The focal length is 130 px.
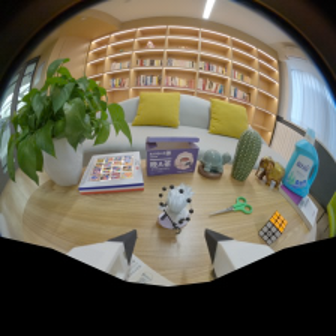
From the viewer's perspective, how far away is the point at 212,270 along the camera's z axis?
0.172 meters

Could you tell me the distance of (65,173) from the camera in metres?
0.290

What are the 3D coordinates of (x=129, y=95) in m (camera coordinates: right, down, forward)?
(-0.651, -1.253, 1.907)

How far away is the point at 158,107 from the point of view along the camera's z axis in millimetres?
1037

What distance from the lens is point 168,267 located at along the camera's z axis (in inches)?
7.15

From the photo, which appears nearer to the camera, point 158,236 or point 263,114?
point 158,236

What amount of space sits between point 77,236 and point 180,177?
0.337 metres

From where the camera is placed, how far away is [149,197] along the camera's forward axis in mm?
332

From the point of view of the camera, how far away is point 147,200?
0.322 m

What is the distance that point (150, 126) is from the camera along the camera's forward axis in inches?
42.28

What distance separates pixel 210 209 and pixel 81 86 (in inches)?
17.79

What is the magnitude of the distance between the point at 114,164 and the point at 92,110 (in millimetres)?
189

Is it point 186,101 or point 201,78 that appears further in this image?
point 201,78

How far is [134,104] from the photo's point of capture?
1.127 metres

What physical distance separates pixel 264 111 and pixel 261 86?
61.9 cm

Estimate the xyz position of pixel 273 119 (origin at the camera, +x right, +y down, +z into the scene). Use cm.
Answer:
(210.0, -99.0, 179.7)
